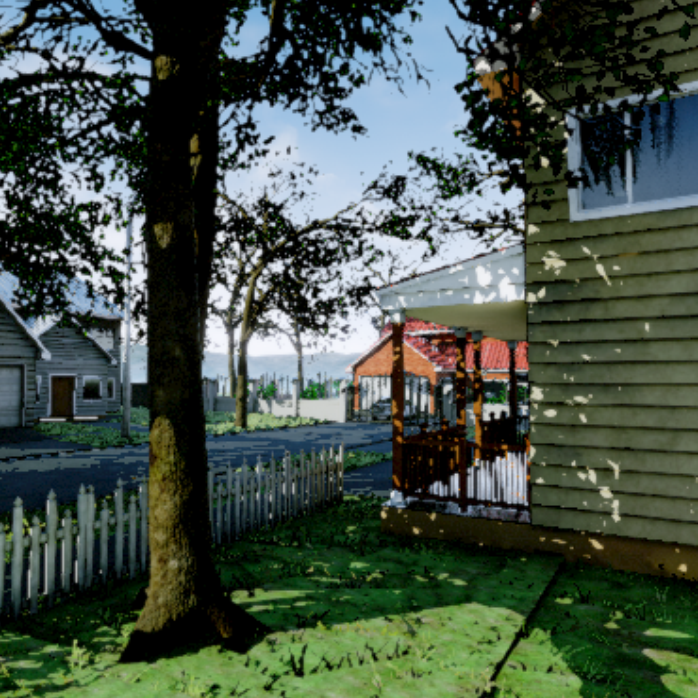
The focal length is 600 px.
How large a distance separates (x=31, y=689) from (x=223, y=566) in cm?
315

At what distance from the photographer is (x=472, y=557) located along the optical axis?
7.61 metres

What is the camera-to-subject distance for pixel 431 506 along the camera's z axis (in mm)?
8756

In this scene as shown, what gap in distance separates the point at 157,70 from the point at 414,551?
20.2ft

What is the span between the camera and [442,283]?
8538mm

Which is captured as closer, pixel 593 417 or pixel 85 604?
pixel 85 604

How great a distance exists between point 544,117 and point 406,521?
5.34 meters

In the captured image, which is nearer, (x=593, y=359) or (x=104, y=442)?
(x=593, y=359)

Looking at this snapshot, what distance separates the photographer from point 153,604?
464 centimetres

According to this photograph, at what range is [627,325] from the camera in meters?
7.57

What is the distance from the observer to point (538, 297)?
799cm

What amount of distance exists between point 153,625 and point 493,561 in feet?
14.2

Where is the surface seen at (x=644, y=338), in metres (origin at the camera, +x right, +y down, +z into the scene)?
(3.29, -0.12, 7.51)

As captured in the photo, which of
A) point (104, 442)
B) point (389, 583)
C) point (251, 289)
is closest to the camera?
point (389, 583)

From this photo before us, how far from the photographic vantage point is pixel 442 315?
32.4ft

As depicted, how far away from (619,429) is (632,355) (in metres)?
0.86

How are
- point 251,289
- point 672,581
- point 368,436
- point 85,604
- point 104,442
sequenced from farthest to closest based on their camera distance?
point 251,289 → point 368,436 → point 104,442 → point 672,581 → point 85,604

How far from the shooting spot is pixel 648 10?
7.63 meters

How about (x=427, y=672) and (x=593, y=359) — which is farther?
(x=593, y=359)

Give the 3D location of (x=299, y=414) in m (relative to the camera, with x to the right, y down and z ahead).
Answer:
(-3.35, 4.08, 37.70)

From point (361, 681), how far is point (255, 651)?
0.90 metres

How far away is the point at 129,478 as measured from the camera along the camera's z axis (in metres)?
14.0

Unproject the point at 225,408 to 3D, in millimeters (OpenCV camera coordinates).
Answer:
(-8578, 4056, 40199)
